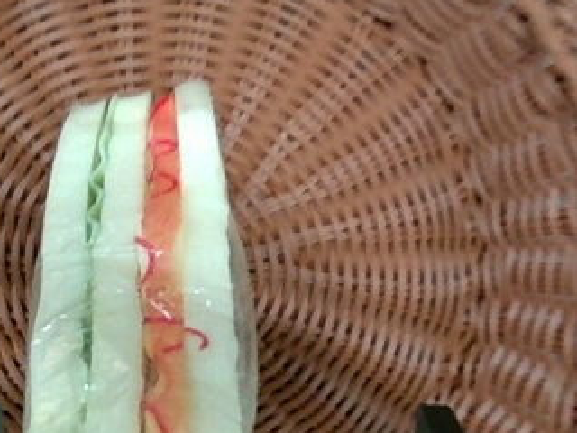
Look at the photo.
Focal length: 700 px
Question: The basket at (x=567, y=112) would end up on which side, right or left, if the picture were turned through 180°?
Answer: left

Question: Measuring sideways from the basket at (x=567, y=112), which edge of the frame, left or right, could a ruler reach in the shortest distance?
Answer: right

